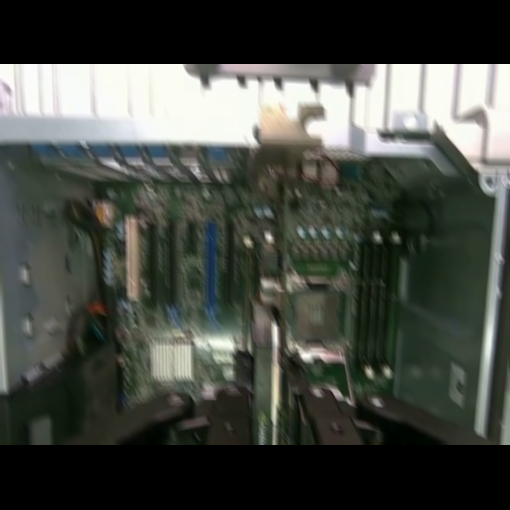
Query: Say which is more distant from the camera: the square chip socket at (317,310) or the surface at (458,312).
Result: square chip socket at (317,310)
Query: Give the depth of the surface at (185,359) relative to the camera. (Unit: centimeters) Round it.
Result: 37
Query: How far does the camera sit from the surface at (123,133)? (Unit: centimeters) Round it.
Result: 21
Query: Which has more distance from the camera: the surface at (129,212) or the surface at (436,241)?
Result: surface at (129,212)
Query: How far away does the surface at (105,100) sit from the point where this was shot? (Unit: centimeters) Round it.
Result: 37
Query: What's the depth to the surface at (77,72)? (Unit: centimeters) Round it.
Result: 36
